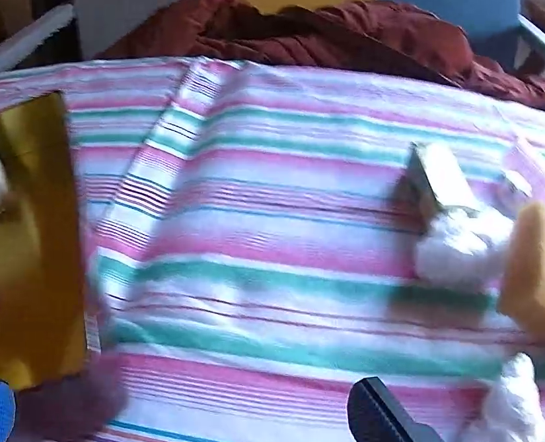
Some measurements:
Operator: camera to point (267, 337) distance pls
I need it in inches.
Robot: Its depth is about 7.9 in.
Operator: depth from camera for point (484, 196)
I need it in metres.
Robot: It's 0.295 m away.
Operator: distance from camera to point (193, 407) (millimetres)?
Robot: Roughly 171 mm from the viewpoint.
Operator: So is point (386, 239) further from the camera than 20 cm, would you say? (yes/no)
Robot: Yes
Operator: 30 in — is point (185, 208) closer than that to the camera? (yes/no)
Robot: Yes
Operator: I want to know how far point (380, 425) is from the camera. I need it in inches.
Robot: 3.6 in or so.
